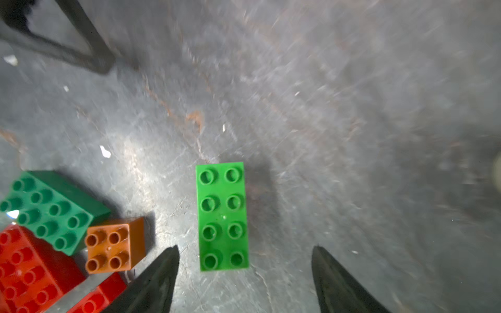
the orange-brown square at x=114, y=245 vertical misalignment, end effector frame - 0.026 metres down
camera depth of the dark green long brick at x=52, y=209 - 0.130 metres
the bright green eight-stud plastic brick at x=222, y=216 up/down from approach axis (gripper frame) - 0.004 metres up
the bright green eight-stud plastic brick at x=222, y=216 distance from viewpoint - 0.115 metres
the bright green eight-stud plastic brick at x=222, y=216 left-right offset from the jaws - 0.016 metres left
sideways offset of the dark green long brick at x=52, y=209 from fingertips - 0.145 metres left
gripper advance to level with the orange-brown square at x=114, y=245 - 0.026 metres
